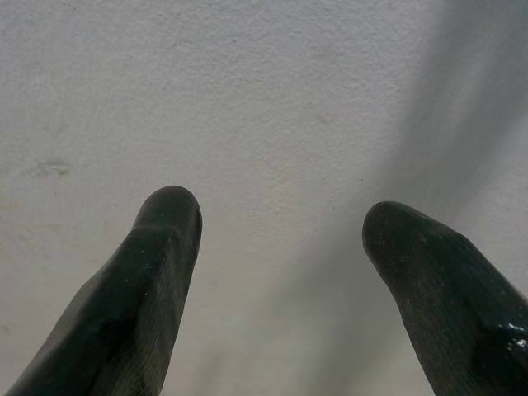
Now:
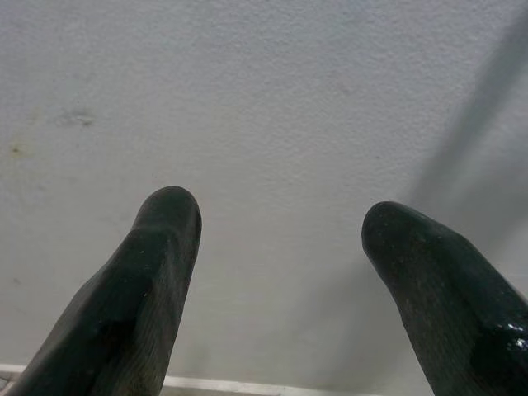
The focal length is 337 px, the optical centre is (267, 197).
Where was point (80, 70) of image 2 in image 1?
[50, 122]
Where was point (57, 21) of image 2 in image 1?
[20, 77]
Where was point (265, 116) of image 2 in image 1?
[244, 151]
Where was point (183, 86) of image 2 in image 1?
[158, 129]
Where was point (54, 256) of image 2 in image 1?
[43, 301]
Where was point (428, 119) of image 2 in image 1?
[407, 140]
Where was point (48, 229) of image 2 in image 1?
[34, 276]
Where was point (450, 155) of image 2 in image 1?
[433, 171]
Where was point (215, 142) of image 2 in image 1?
[197, 179]
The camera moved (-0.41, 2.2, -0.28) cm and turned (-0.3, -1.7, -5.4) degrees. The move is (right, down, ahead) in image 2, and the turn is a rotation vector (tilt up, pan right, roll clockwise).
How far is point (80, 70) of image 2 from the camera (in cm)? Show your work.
Same point in image 1: (50, 122)
Lens distortion: small
Without the rotation = (50, 122) rotated by (0.3, 1.7, 5.4) degrees = (71, 102)
Parallax in y = 102 - 70 = 32 px
Pixels from centre = 102 - 197 = -95 px
Depth = (focal length * move down - pixels from centre * move ahead) / parallax = (337 * 2.2 - (-95) * (-0.28)) / 32 = (741.4 - 26.6) / 32 = 714.8 / 32 = 22.3 cm
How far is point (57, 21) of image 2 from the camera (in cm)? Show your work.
Same point in image 1: (20, 77)
Lens distortion: small
Without the rotation = (20, 77) rotated by (0.3, 1.7, 5.4) degrees = (47, 56)
Parallax in y = 56 - 21 = 35 px
Pixels from centre = 56 - 197 = -141 px
Depth = (focal length * move down - pixels from centre * move ahead) / parallax = (337 * 2.2 - (-141) * (-0.28)) / 35 = (741.4 - 39.48) / 35 = 701.92 / 35 = 20.1 cm
